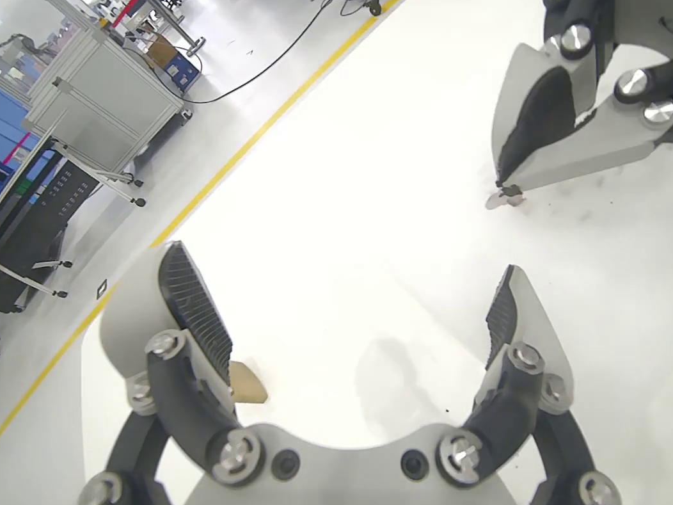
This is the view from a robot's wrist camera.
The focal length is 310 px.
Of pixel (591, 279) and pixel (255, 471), pixel (591, 279) is lower.
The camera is 203 mm above the table.
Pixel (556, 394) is 101 mm above the table.
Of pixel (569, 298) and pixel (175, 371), pixel (175, 371) is higher.
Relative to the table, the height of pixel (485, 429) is 120 mm.
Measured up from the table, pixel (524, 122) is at 113 mm.
